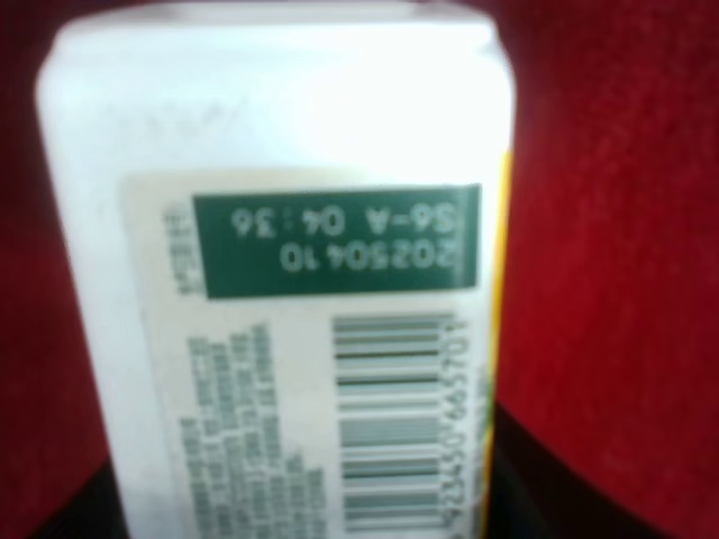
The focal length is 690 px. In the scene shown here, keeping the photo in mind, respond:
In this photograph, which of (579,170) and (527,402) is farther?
(527,402)

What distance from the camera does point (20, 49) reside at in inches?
5.24

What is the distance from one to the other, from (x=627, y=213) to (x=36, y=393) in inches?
5.77

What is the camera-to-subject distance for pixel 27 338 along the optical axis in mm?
165

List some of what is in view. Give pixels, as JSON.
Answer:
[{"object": "carton", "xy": [293, 281]}]

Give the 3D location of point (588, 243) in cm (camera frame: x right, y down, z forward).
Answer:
(4.8, -0.9, 15.1)

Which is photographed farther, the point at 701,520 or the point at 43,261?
the point at 701,520

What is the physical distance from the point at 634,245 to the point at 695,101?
32mm

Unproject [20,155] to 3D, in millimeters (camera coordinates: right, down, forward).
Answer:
(-71, -26, 143)

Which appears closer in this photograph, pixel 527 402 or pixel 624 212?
pixel 624 212

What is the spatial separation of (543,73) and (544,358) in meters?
0.068

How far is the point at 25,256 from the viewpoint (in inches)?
6.09

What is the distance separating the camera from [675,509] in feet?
0.625

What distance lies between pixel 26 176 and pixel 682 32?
0.438ft

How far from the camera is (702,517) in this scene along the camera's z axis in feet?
0.630

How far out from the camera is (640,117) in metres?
0.138

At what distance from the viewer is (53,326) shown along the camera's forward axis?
16.4 cm

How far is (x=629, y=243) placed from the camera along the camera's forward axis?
0.151 meters
